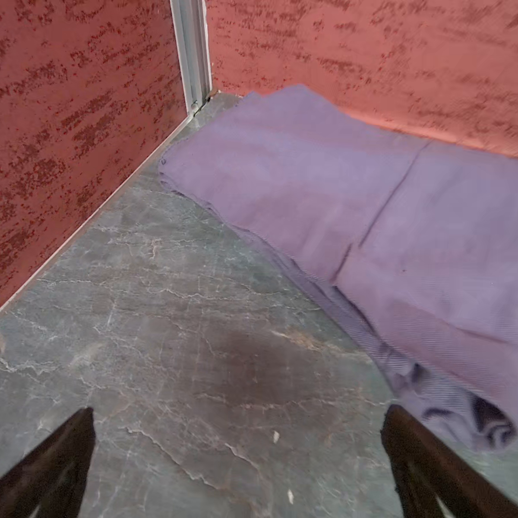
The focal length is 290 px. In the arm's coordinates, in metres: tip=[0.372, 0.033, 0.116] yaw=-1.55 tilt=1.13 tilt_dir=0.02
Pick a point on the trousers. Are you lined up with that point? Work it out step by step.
Trousers: pixel (387, 215)
Where the gripper would land if it went straight down: (240, 458)
Offset right in the picture ≈ 0.149 m
Offset up in the picture ≈ 0.189 m
Picture right, in the arm's axes = (cos(yaw), sin(yaw)) = (cos(-1.55), sin(-1.55)) = (0.021, -1.000)
Picture up, in the arm's axes = (-sin(yaw), cos(yaw)) = (1.000, 0.021)
Move = offset right * picture right + offset up * picture up = 0.149 * (0.021, -1.000) + 0.189 * (1.000, 0.021) = (0.192, -0.145) m
Target = tip + move = (0.372, 0.033) + (0.192, -0.145) = (0.564, -0.112) m
Length of the move = sqrt(0.192^2 + (-0.145)^2) = 0.241 m
Lined up (within 0.02 m)? 0.241 >= 0.02, so no
